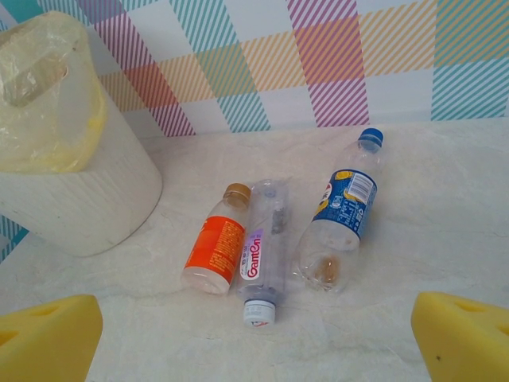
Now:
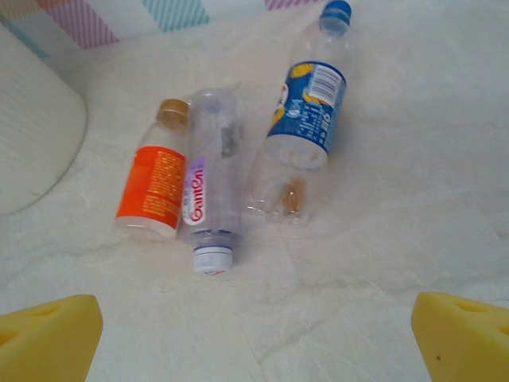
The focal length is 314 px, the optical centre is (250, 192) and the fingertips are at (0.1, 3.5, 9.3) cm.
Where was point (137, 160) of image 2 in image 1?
[206, 225]
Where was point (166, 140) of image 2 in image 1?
[231, 213]
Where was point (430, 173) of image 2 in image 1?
[444, 266]
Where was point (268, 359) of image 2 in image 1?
out of view
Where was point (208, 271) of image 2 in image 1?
[255, 321]
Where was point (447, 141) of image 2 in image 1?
[458, 242]
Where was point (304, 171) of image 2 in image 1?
[340, 251]
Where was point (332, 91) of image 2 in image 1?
[365, 192]
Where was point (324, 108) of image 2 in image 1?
[359, 204]
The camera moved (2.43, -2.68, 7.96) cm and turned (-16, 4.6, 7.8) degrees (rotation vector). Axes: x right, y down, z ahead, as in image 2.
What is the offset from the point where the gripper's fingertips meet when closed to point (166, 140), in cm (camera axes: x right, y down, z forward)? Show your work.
Match in image 1: (231, 213)
Lens distortion: small
Without the rotation = (231, 213) rotated by (16, -4.6, -7.8) degrees = (202, 129)
Parallax in x = 202 - 166 = 36 px
Pixels from centre = 202 - 250 = -48 px
Depth = (focal length * move right - pixels from centre * move ahead) / parallax = (314 * 2.43 - (-48) * 7.96) / 36 = (763.02 - (-382.08)) / 36 = 1145.1 / 36 = 31.8 cm
Right of the camera = (x - centre x) * depth / focal length = (166 - 250) * 31.8 / 314 = -8.5 cm
Down from the camera = (y - centre y) * depth / focal length = (140 - 192) * 31.8 / 314 = -5.3 cm
Offset = (right, down, depth) - fingertips = (-8.5, -5.3, 31.8) - (0.1, 3.5, 9.3) = (-8.6, -8.8, 22.5) cm
Would closing now pinch that exact spot? no
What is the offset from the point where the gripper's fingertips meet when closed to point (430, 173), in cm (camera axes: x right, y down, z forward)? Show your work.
Match in image 1: (444, 266)
Lens distortion: small
Without the rotation = (444, 266) rotated by (16, -4.6, -7.8) degrees = (410, 152)
Parallax in y = 152 - 173 = -21 px
Pixels from centre = 152 - 192 = -40 px
Depth = (focal length * move down - pixels from centre * move ahead) / parallax = (314 * (-2.68) - (-40) * 7.96) / (-21) = (-841.52 - (-318.4)) / (-21) = -523.12 / (-21) = 24.9 cm
Right of the camera ~ 14.4 cm
Down from the camera ~ -1.5 cm
Offset = (right, down, depth) - fingertips = (14.4, -1.5, 24.9) - (0.1, 3.5, 9.3) = (14.3, -5.0, 15.6) cm
Would closing now pinch that exact spot? no
